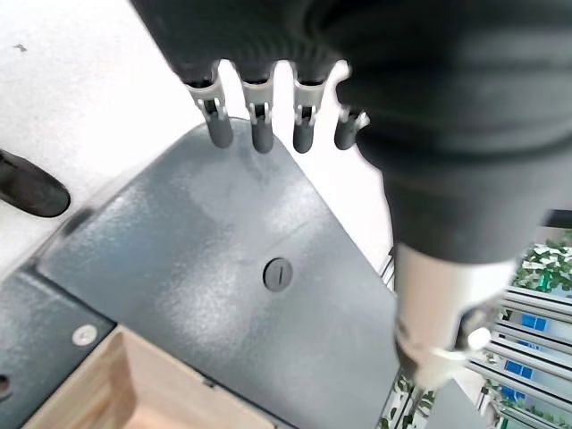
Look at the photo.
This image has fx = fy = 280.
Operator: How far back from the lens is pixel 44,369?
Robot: about 13.6 centimeters
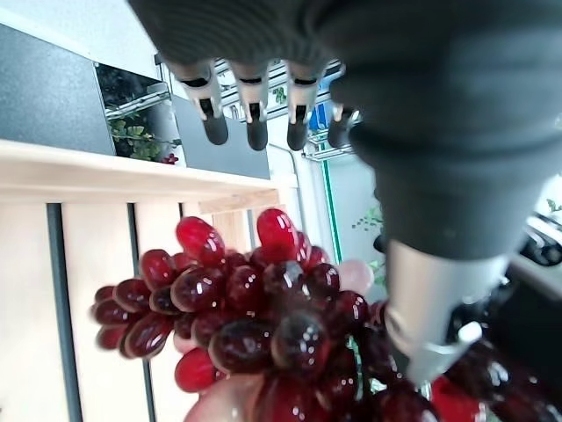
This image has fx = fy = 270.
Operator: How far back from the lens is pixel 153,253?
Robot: about 15.6 centimeters
